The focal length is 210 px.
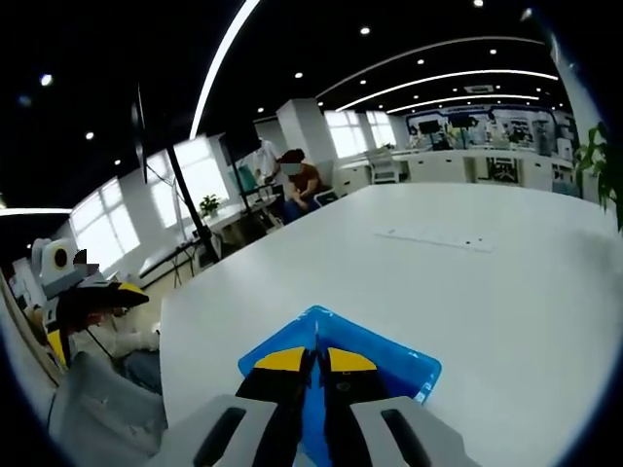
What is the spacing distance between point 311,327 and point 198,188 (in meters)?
4.39

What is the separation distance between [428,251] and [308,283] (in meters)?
0.25

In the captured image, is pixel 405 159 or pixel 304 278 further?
pixel 405 159

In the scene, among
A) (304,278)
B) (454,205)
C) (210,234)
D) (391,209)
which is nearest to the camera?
(304,278)

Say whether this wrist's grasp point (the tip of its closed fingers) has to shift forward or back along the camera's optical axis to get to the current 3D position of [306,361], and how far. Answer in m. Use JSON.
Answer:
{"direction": "back", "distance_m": 0.039}

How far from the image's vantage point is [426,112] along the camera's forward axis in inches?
190.37

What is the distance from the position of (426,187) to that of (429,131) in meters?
4.64

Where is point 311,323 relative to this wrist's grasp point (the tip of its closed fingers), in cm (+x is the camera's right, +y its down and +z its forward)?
(-0.8, 2.9, 11.3)

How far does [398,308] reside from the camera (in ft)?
0.86

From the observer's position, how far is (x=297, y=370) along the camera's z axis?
0.07 metres

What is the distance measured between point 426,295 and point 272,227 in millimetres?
2342

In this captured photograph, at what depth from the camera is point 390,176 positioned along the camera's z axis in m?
2.59

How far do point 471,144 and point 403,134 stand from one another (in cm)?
302.6

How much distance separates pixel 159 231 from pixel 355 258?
169.65 inches

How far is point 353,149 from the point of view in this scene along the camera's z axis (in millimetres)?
5233

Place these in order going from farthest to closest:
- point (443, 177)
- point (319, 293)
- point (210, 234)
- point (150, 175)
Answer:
point (150, 175), point (443, 177), point (210, 234), point (319, 293)

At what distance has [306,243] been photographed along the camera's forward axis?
0.59 metres

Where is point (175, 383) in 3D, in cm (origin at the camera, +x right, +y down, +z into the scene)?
(-22.1, 21.5, 21.8)

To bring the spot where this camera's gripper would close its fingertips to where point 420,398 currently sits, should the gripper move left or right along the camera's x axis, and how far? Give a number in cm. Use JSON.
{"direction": "right", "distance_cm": 7.3}

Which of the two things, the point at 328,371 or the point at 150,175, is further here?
the point at 150,175

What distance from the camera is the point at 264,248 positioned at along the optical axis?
671 mm

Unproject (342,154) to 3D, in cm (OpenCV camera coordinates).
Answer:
(73.9, -250.9, 500.1)

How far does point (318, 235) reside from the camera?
61.6 cm

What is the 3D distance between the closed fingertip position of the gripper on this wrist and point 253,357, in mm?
115

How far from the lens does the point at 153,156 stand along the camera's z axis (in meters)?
2.90

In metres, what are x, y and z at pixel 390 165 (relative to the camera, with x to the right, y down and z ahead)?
(1.045, -1.134, 2.506)

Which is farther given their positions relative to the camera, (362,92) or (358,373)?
(362,92)
